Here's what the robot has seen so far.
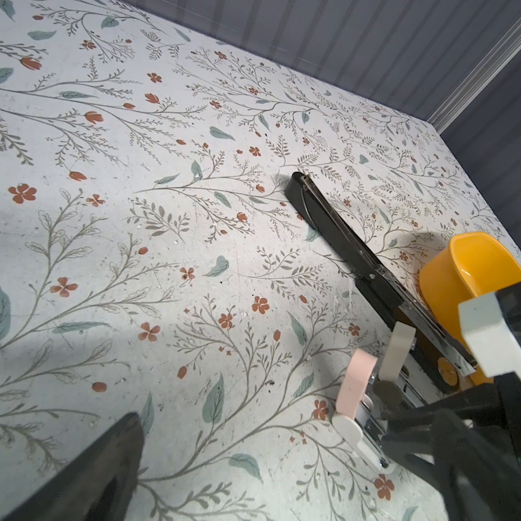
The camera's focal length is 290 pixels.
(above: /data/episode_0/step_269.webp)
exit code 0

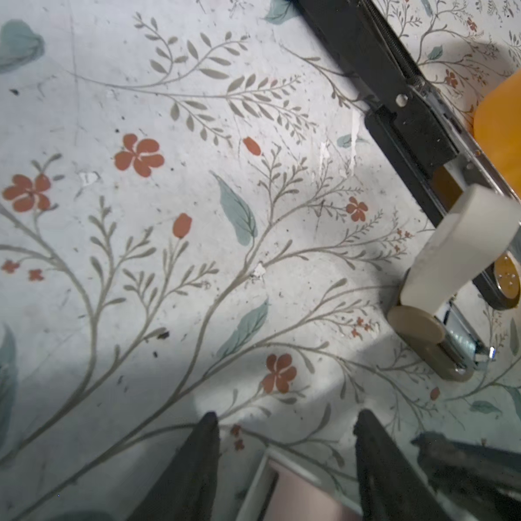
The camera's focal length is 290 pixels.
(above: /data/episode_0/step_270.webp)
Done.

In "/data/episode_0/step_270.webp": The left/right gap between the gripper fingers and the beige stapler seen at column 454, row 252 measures 0.056 m right.
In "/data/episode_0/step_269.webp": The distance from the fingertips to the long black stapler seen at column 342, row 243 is 0.258 m.
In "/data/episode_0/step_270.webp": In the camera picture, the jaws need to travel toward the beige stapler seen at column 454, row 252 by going up.
